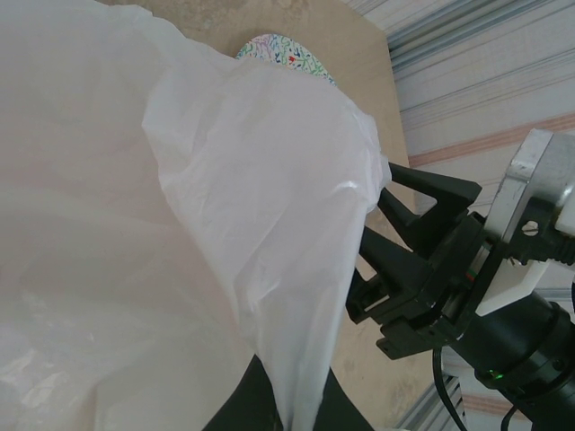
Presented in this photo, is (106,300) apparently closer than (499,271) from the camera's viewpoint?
No

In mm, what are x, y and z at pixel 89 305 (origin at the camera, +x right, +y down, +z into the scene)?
(-136, 65, 244)

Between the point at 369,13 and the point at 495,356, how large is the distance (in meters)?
0.661

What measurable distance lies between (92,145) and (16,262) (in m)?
0.097

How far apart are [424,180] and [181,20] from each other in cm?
29.2

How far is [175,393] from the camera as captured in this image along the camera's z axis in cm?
27.7

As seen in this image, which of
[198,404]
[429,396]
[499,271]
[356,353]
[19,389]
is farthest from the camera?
[429,396]

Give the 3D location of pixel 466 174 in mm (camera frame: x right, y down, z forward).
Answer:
(372, -79, 708)

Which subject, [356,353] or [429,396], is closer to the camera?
[356,353]

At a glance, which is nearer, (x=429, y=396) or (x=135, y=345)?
(x=135, y=345)

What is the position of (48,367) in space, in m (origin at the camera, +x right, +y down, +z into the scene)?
(-0.151, 0.099, 0.221)

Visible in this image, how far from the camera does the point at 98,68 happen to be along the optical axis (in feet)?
0.890

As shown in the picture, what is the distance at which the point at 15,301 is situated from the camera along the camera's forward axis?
21.5 centimetres

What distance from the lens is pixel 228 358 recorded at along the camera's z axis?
0.321 m

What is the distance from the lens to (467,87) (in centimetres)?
69.7

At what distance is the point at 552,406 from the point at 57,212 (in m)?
0.316

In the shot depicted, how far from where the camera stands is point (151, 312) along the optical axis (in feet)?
0.900

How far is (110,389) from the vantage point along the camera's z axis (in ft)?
0.798

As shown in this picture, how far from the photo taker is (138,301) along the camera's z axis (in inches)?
10.57

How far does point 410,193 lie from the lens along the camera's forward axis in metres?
0.700

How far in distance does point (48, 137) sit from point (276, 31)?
1.071ft

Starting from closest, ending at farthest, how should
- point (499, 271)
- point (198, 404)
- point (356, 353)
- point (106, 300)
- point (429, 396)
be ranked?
point (499, 271) → point (106, 300) → point (198, 404) → point (356, 353) → point (429, 396)

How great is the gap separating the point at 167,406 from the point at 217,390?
0.050 metres
